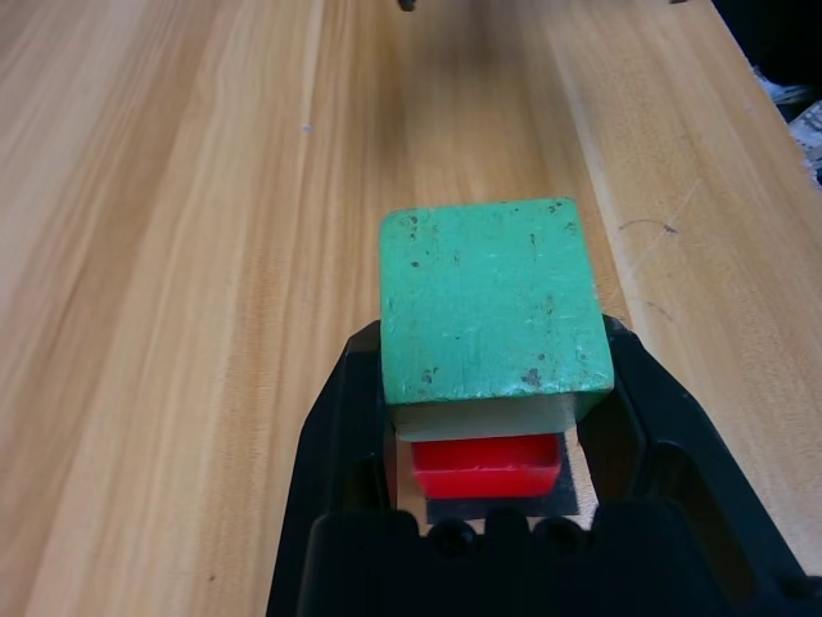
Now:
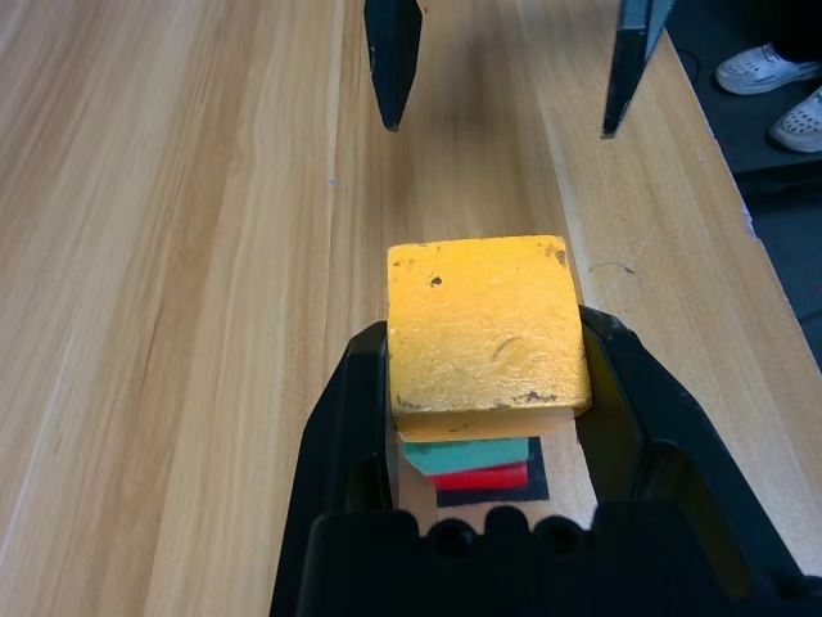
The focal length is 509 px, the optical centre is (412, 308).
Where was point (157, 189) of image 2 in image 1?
[96, 135]
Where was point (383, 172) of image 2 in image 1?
[367, 119]
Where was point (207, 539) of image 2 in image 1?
[109, 564]
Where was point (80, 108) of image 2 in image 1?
[15, 49]
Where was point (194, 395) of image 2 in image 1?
[114, 373]
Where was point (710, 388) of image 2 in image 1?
[785, 371]
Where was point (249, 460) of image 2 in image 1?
[177, 457]
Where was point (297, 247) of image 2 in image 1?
[259, 200]
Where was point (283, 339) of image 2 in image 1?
[233, 306]
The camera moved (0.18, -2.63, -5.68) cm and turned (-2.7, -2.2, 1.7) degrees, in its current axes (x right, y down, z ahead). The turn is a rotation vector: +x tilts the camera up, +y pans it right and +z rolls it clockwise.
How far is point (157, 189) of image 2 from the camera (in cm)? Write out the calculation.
In image 1: (96, 135)
Lens distortion: small
With the camera's turn undone = (96, 135) rotated by (2.7, 2.2, -1.7) degrees = (112, 121)
Shift in y = 121 - 189 = -68 px
Pixels from centre = 121 - 308 = -187 px
Depth = (focal length * move down - pixels from centre * move ahead) / shift = (509 * (-2.63) - (-187) * (-5.68)) / (-68) = (-1338.67 - 1062.16) / (-68) = -2400.83 / (-68) = 35.3 cm
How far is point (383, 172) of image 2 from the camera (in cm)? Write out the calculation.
In image 1: (367, 119)
Lens distortion: small
With the camera's turn undone = (367, 119) rotated by (2.7, 2.2, -1.7) degrees = (380, 93)
Shift in y = 93 - 172 = -79 px
Pixels from centre = 93 - 308 = -215 px
Depth = (focal length * move down - pixels from centre * move ahead) / shift = (509 * (-2.63) - (-215) * (-5.68)) / (-79) = (-1338.67 - 1221.2) / (-79) = -2559.87 / (-79) = 32.4 cm
